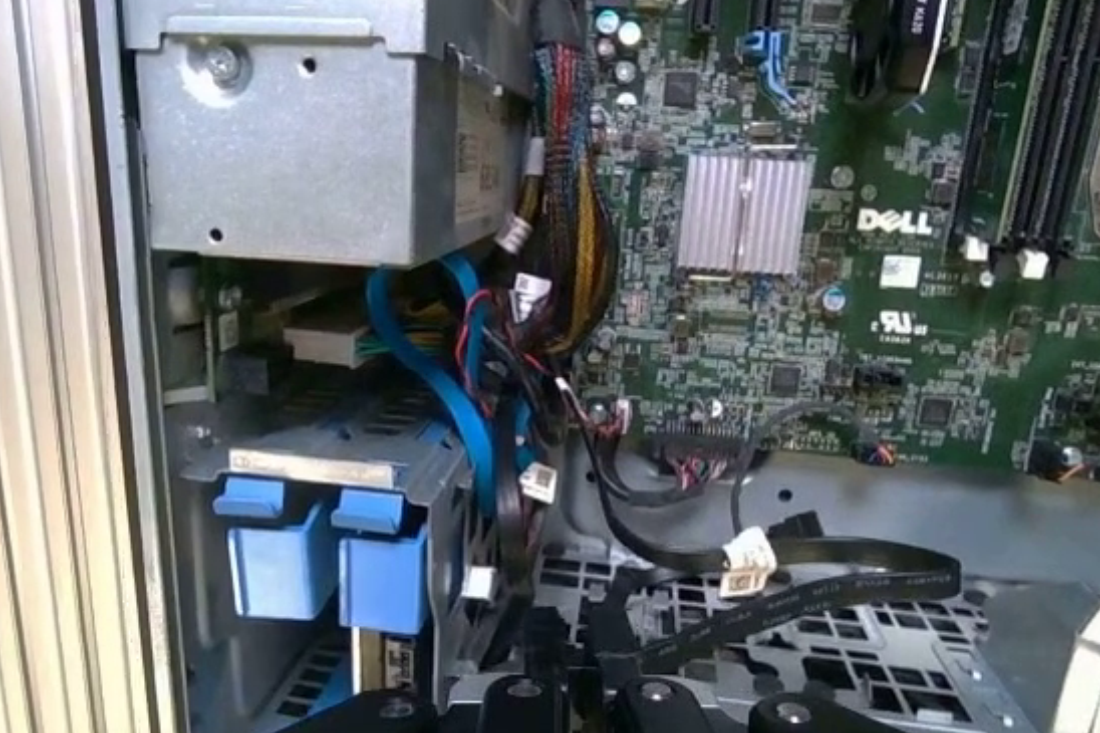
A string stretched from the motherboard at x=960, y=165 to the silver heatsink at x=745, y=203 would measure 3.0 inches.
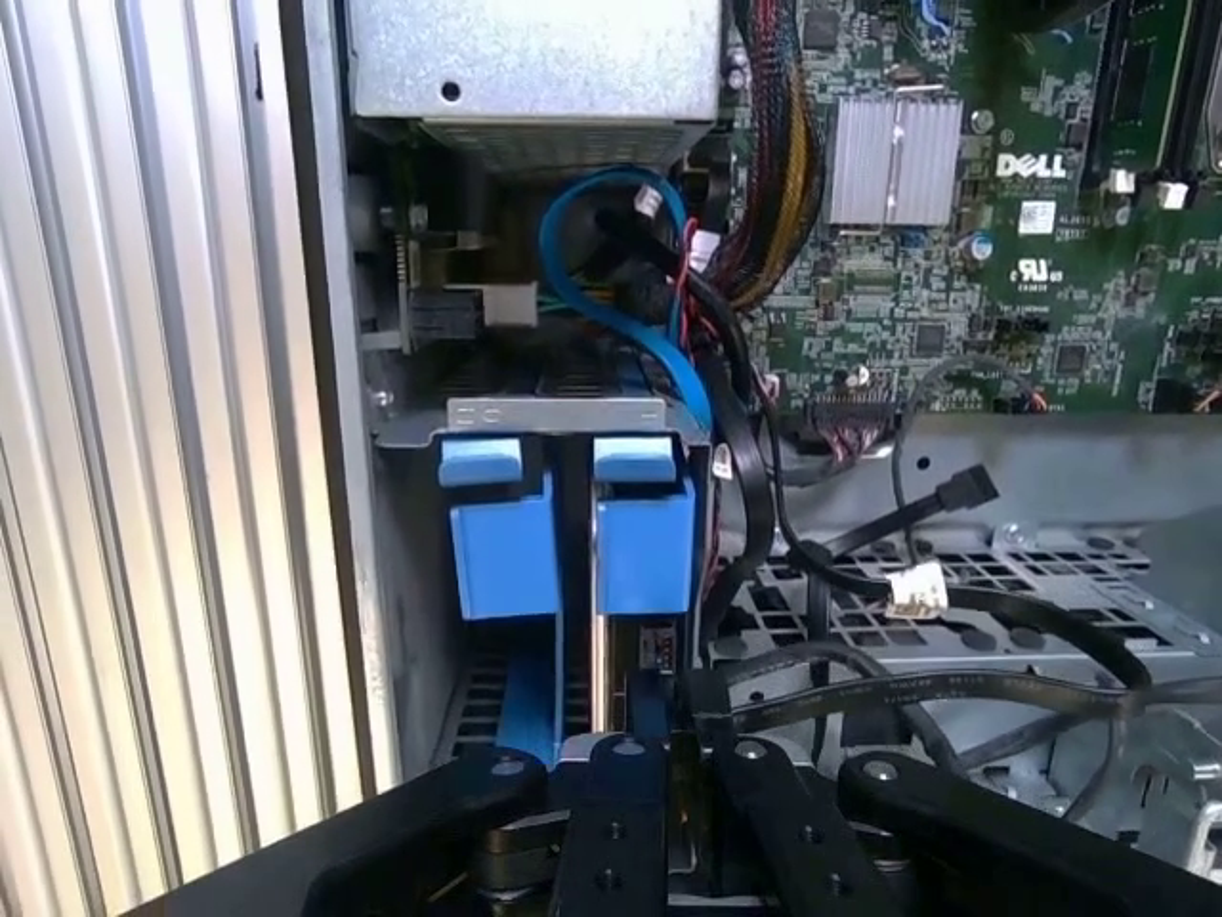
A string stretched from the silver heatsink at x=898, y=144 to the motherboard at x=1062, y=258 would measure 3.2 inches.
